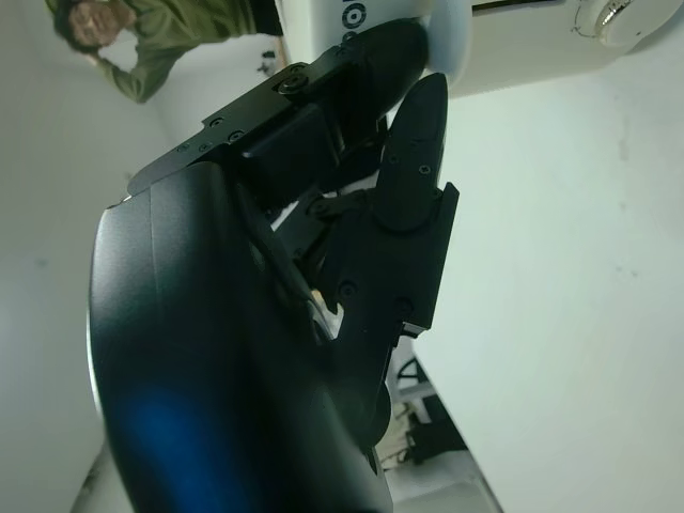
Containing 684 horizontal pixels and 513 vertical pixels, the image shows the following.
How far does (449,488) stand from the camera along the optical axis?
45.65 inches

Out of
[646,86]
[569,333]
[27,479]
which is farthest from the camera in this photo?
[27,479]

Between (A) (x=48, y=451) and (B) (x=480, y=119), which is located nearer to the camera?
(B) (x=480, y=119)

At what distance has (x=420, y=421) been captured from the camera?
4.066 feet

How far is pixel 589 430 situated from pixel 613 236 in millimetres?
180

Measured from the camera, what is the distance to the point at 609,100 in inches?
6.83

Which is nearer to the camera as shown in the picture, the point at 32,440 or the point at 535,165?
the point at 535,165

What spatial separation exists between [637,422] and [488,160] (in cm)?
22.9

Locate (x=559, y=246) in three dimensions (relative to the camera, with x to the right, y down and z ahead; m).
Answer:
(0.175, -0.002, 0.246)

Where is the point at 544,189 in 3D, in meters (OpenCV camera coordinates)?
(0.162, -0.045, 0.243)

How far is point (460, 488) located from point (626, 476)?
1176 millimetres

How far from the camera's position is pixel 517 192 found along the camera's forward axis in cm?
27.0

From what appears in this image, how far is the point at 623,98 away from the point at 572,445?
0.302 m

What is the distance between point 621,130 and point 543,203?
8.1cm

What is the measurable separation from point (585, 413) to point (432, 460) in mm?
1210

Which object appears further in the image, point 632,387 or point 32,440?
point 32,440

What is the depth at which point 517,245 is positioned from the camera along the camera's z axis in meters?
0.289

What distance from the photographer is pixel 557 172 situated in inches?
8.96

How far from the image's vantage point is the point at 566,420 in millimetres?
292

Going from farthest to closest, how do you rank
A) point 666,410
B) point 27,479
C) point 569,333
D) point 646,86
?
1. point 27,479
2. point 569,333
3. point 666,410
4. point 646,86

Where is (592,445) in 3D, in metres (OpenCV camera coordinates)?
(0.223, 0.170, 0.267)

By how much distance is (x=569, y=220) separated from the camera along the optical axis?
231 millimetres

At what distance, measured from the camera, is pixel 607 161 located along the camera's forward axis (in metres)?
0.189
